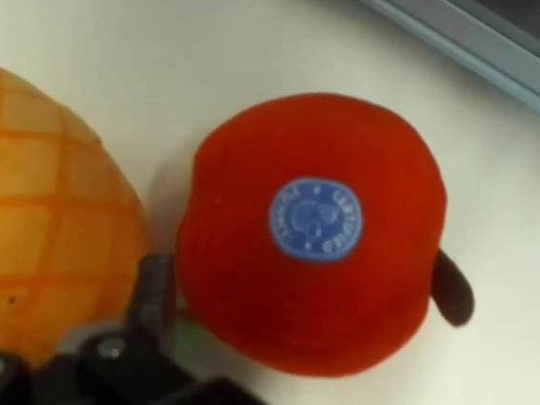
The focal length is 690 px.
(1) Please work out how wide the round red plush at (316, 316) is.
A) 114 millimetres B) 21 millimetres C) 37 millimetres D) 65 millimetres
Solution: D
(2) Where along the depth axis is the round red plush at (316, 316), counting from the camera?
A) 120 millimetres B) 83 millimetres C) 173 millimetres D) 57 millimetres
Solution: C
